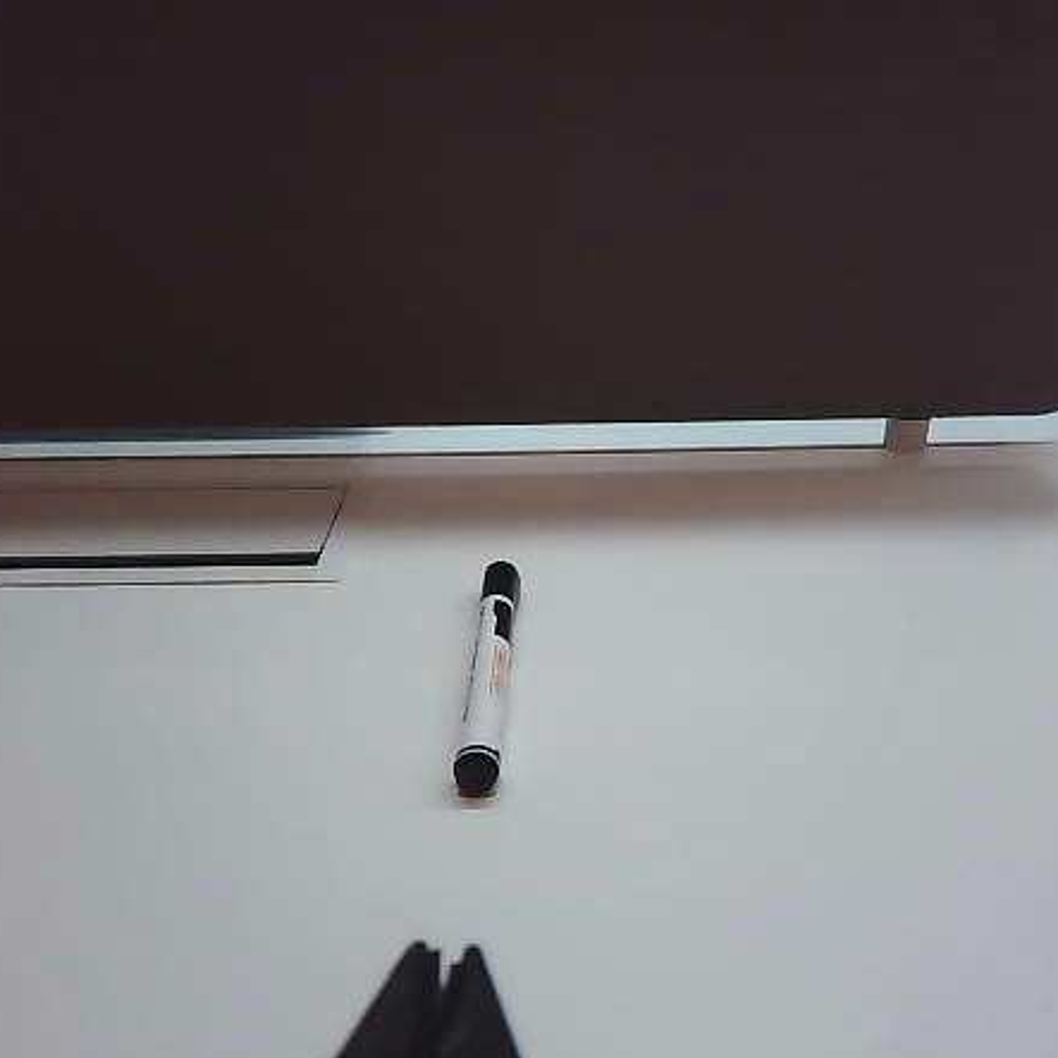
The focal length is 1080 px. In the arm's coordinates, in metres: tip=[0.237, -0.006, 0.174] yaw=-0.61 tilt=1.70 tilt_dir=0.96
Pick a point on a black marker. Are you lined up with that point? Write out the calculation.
Black marker: pixel (486, 677)
Spot straight below the gripper: below the image
Error right in the image: about -0.021 m
Error up in the image: about 0.283 m
Image right, in the arm's axes = (cos(yaw), sin(yaw)) = (cos(-0.61), sin(-0.61)) = (0.820, -0.573)
Image up, in the arm's axes = (-sin(yaw), cos(yaw)) = (0.573, 0.820)
Move = error right * image right + error up * image up = -0.021 * (0.820, -0.573) + 0.283 * (0.573, 0.820) = (0.145, 0.244) m
New position = tip + move = (0.237, -0.006) + (0.145, 0.244) = (0.382, 0.238) m
Length of the move = sqrt(0.145^2 + 0.244^2) = 0.284 m
Lined up (within 0.02 m)? 0.284 >= 0.02, so no
